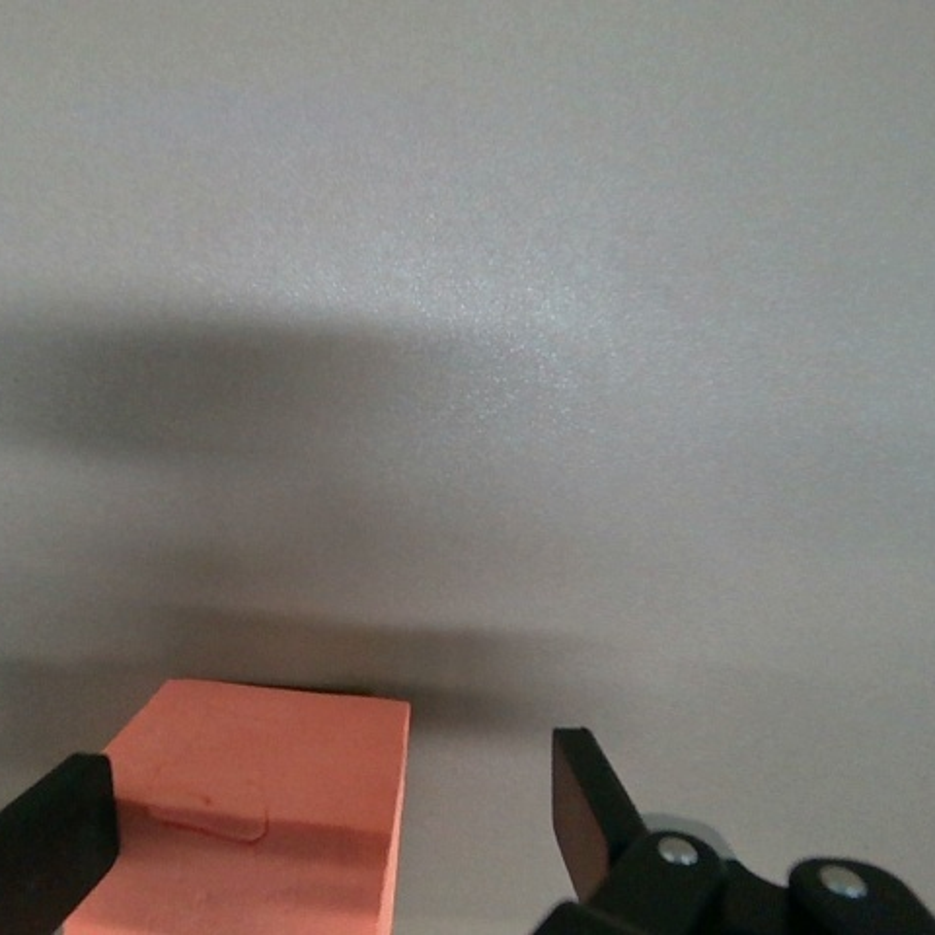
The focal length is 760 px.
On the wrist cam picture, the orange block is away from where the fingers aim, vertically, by 0.4cm down.
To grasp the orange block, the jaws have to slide left.
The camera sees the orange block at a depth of 15.1cm.
